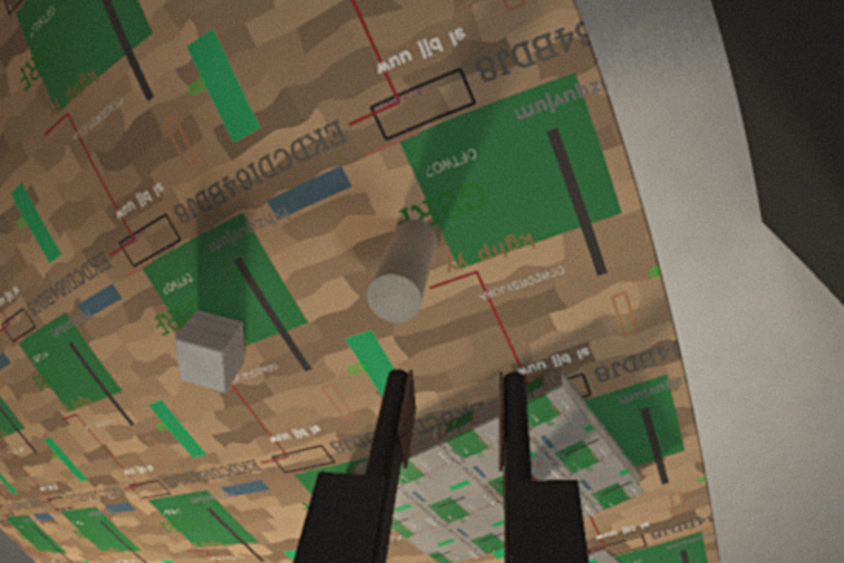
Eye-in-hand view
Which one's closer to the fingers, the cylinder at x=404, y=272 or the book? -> cylinder
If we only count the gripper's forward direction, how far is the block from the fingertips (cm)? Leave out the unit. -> 12.9
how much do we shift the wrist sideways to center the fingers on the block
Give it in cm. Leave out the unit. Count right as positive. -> -17.9
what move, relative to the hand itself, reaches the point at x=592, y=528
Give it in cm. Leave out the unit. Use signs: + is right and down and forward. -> [10.4, 31.9, 15.5]
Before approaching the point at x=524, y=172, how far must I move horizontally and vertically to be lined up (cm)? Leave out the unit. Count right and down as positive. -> [3.0, -1.5]
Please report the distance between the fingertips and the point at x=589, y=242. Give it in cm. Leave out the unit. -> 18.2
